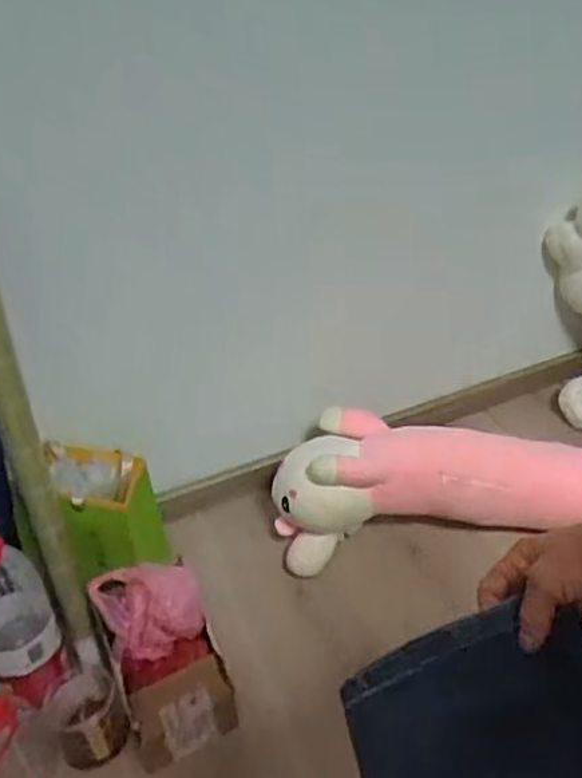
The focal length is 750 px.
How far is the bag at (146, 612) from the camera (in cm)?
99.4
